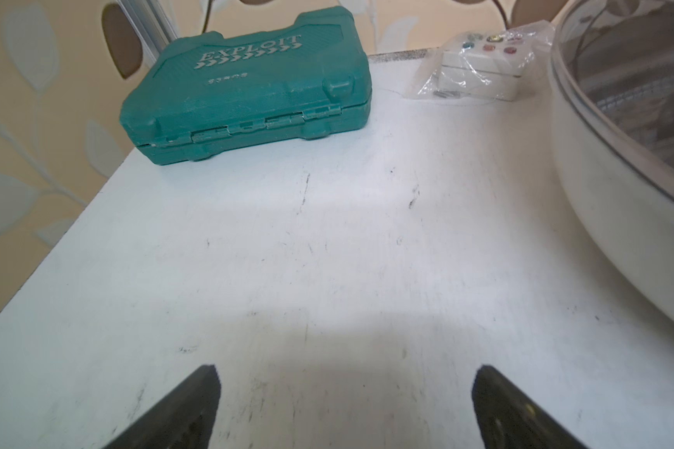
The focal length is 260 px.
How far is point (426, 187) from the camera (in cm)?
21.9
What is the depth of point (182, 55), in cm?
30.8
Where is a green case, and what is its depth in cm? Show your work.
Position in the image: (261, 88)
Opposite edges: (120, 114), (367, 63)
Apparent span = √((367 - 120)² + (114 - 63)²) = 252 px
True span ≈ 23.5 cm
Depth = focal length · true span / apparent span = 260 · 23.5 / 252 = 24.2 cm
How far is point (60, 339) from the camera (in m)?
0.18
